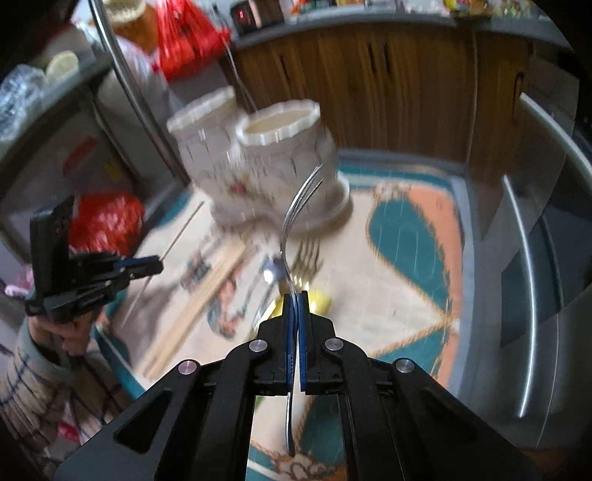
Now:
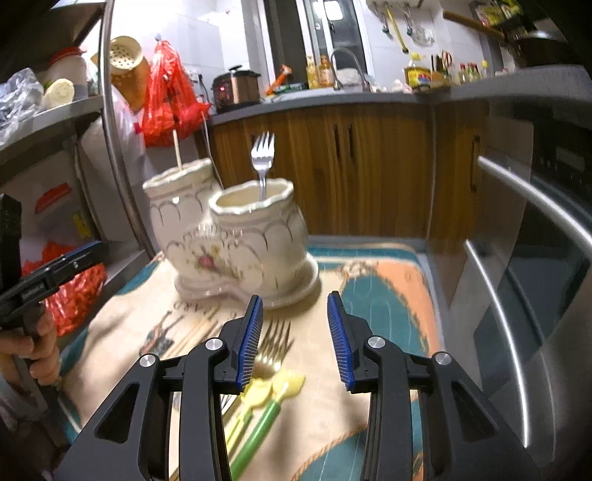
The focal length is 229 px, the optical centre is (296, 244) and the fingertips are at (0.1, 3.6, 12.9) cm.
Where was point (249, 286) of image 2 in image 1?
[281, 209]
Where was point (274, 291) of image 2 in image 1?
[305, 213]
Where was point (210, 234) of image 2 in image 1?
[240, 161]
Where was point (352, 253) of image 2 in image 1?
[385, 174]
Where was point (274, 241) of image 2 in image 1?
[303, 168]
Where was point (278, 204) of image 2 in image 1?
[304, 132]
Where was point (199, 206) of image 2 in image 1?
[226, 137]
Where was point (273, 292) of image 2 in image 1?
[304, 214]
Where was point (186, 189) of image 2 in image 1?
[212, 123]
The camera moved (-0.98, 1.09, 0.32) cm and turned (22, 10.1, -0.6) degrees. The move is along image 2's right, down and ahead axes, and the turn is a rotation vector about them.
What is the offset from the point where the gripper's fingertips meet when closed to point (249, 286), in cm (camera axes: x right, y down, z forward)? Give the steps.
Match in image 1: (281, 209)
Lens distortion: too large to triangulate
Depth by eye ≈ 21.6 cm
Right of the camera ≈ -4.6 cm
Down from the camera ≈ 4.0 cm
Offset = (right, down, depth) − fingertips = (-4.6, 4.0, 21.6) − (0.1, 3.6, 12.9) = (-4.7, 0.4, 8.7) cm
Between the fingers? no
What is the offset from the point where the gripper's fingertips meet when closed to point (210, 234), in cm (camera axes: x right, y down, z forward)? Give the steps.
Match in image 1: (240, 161)
Lens distortion: too large to triangulate
Depth by eye ≈ 20.4 cm
Right of the camera ≈ -8.1 cm
Down from the camera ≈ -0.9 cm
Offset = (right, down, depth) − fingertips = (-8.1, -0.9, 20.4) − (0.1, 3.6, 12.9) = (-8.2, -4.5, 7.5) cm
Between the fingers? no
